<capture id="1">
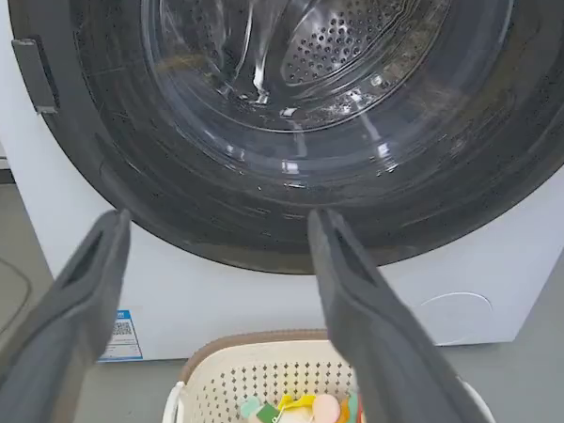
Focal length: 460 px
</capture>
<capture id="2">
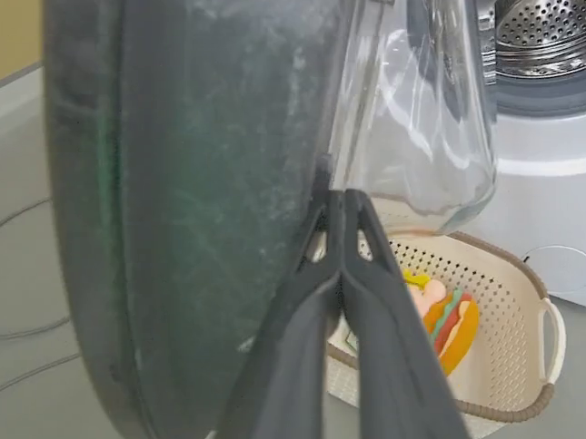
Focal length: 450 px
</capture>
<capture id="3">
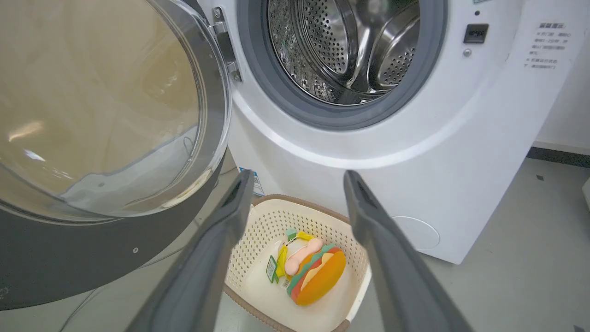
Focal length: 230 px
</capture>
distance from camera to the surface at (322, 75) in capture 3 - 77 centimetres
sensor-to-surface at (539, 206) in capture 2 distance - 58 centimetres
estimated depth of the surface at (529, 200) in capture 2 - 58 centimetres
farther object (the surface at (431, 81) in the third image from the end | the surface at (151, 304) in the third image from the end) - The surface at (151, 304) in the third image from the end
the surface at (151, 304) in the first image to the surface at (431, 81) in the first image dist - 40 centimetres
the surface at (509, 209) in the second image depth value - 60 centimetres
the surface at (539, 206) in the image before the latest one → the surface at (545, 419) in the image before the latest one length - 29 centimetres
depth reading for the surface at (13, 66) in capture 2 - 89 centimetres
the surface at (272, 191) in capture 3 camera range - 67 centimetres
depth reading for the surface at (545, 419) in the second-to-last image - 58 centimetres
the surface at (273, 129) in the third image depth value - 53 centimetres
